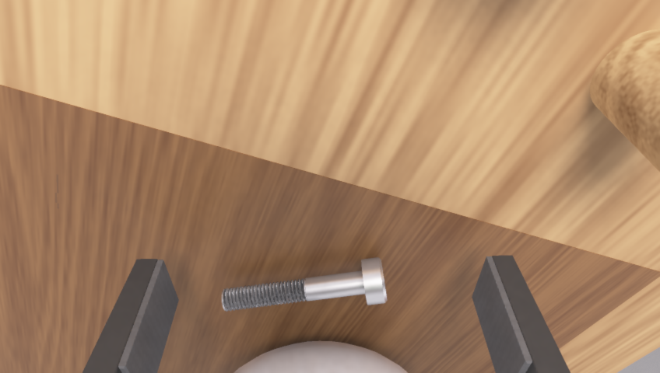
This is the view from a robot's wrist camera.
the spot at (246, 51) sideways correction: 0.02m left
fingertip-to-spot at (600, 360) lateral offset: 0.13m right
gap fingertips the spot at (213, 11): 0.08m
